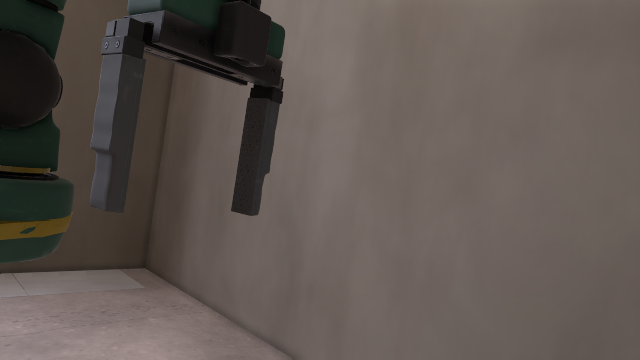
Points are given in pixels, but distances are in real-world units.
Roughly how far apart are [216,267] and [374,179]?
0.977m

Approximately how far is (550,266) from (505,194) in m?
0.203

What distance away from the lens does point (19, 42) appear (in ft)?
1.641

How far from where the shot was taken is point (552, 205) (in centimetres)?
108.8

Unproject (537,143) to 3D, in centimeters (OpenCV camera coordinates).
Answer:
(53.6, -9.0, 112.7)

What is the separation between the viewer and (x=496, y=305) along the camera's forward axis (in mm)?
1160

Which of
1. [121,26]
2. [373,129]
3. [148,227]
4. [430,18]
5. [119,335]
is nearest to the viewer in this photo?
[121,26]

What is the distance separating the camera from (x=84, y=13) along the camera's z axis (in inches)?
88.82

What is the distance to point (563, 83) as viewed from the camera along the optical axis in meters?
1.097

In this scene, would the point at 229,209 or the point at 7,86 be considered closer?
the point at 7,86

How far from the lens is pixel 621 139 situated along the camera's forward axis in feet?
3.282

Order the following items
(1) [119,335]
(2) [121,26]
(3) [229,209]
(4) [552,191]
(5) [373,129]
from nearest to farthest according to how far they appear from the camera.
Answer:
1. (2) [121,26]
2. (4) [552,191]
3. (5) [373,129]
4. (1) [119,335]
5. (3) [229,209]

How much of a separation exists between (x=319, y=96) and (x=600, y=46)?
923mm

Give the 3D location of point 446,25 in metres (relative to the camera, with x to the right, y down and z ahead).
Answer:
(0.372, -0.455, 1.346)

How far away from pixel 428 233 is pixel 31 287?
5.751 ft

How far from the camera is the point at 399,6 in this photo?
147.9 centimetres

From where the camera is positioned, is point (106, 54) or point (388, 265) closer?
point (106, 54)

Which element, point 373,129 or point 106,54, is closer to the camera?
point 106,54

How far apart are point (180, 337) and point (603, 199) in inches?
57.21

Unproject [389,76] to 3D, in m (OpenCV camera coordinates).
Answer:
(0.225, -0.335, 1.480)

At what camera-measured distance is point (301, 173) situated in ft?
5.705

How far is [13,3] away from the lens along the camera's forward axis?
0.505m

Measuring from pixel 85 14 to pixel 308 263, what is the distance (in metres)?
1.691
